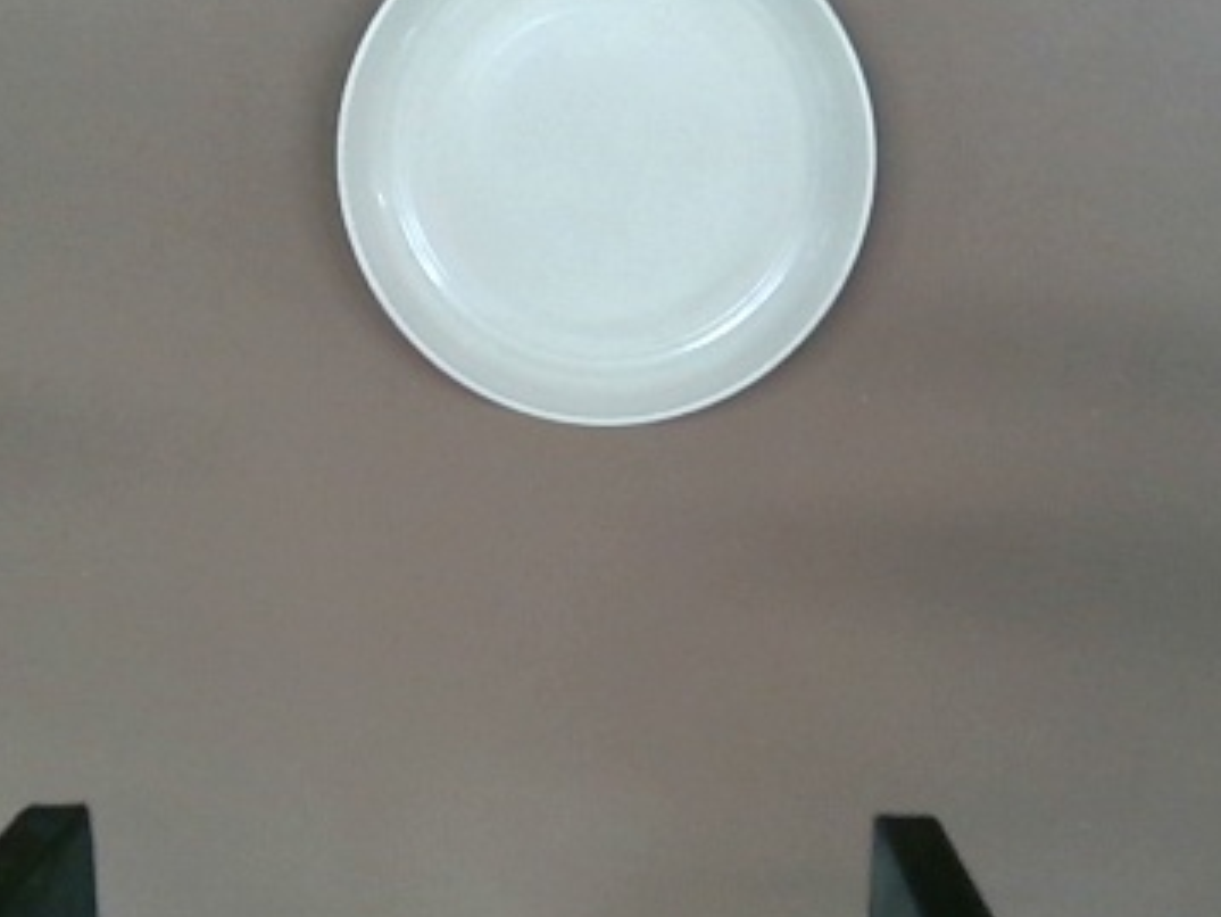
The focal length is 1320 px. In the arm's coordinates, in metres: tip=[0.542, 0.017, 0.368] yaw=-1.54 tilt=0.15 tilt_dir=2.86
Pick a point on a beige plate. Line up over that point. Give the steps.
Beige plate: at (601, 161)
Going straight down, the gripper lands at: (586, 276)
Gap right in the image ≈ 0.006 m
Gap up in the image ≈ 0.045 m
Image right, in the arm's axes = (cos(yaw), sin(yaw)) = (cos(-1.54), sin(-1.54)) = (0.031, -1.000)
Image up, in the arm's axes = (-sin(yaw), cos(yaw)) = (1.000, 0.031)
Move = gap right × image right + gap up × image up = 0.006 × (0.031, -1.000) + 0.045 × (1.000, 0.031) = (0.045, -0.005) m
New position = tip + move = (0.542, 0.017) + (0.045, -0.005) = (0.587, 0.012) m
Length of the move = √(0.045² + (-0.005)²) = 0.045 m
Already lined up (within 0.02 m)? 0.045 ≥ 0.02, so no
